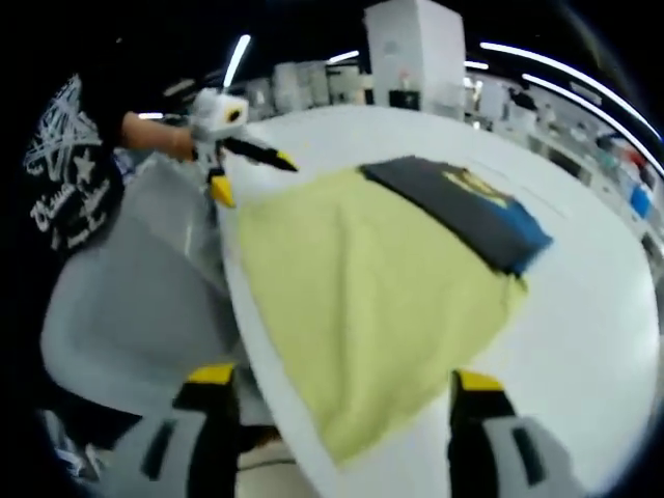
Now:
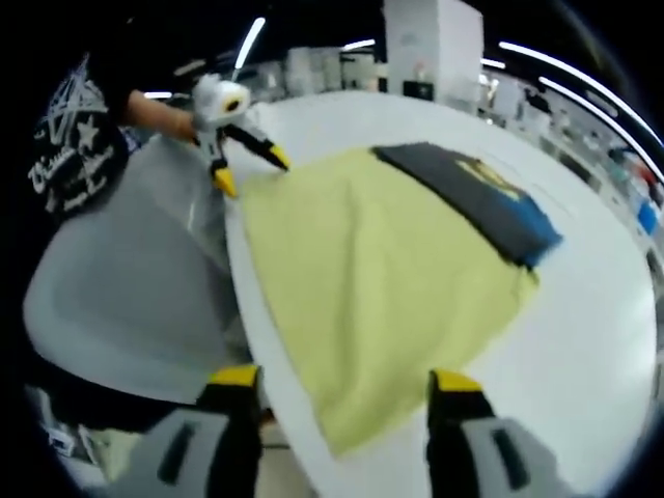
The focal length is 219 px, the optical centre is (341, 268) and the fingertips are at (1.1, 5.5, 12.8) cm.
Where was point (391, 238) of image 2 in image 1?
[379, 257]
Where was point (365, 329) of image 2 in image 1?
[358, 347]
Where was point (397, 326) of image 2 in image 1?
[388, 343]
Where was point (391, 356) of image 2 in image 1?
[384, 371]
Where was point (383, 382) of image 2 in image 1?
[377, 395]
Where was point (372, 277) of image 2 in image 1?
[363, 297]
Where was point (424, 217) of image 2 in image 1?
[411, 234]
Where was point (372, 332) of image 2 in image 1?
[365, 349]
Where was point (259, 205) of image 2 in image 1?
[253, 230]
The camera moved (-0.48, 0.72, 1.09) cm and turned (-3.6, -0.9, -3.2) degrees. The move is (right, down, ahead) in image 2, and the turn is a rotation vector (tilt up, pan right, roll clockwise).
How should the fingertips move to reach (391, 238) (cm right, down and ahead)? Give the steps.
Match in image 1: (379, 257)
Lens distortion: small
Corrected for the turn = (379, 257) rotated by (3.6, 0.9, 3.2) degrees = (384, 245)
Shift in x = 384 − 391 = -7 px, too small to triangulate
Estimated depth ≈ 21.0 cm
Right of the camera ≈ 5.0 cm
Down from the camera ≈ -3.0 cm
From the fingertips = (right, down, depth) − fingertips = (5.0, -3.0, 21.0) − (1.1, 5.5, 12.8) = (3.9, -8.5, 8.2) cm
Between the fingers? no
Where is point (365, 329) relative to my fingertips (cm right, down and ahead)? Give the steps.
Match in image 1: (358, 347)
Lens distortion: small
Corrected for the turn = (358, 347) rotated by (3.6, 0.9, 3.2) degrees = (357, 333)
Shift in x = 357 − 365 = -8 px, too small to triangulate
Estimated depth ≈ 15.1 cm
Right of the camera ≈ 1.8 cm
Down from the camera ≈ 4.3 cm
From the fingertips = (right, down, depth) − fingertips = (1.8, 4.3, 15.1) − (1.1, 5.5, 12.8) = (0.7, -1.2, 2.3) cm
Between the fingers? no
